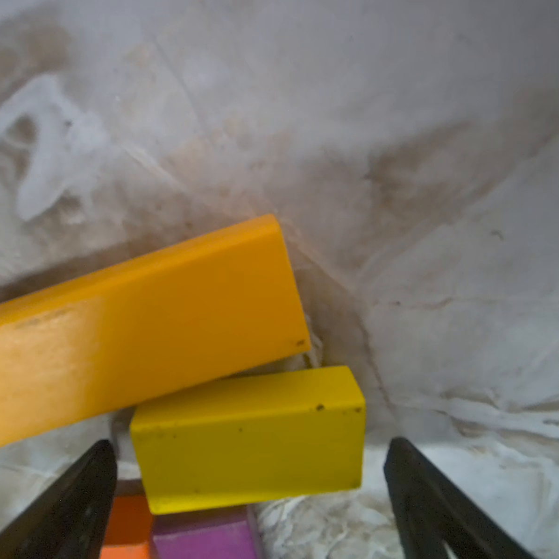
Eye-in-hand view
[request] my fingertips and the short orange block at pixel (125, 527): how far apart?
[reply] 4.5 cm
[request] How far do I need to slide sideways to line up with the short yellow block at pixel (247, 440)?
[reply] 0.2 cm to the left
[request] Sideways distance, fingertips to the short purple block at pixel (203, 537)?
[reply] 1.5 cm to the left
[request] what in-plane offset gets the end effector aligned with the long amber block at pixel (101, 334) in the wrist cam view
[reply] 3.4 cm to the left, 4.6 cm up
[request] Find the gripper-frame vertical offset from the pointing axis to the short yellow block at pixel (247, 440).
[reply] 1.4 cm up
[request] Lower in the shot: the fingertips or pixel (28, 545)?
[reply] pixel (28, 545)
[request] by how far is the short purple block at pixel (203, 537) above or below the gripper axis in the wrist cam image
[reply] 2.0 cm down
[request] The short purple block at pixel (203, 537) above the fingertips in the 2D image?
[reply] no
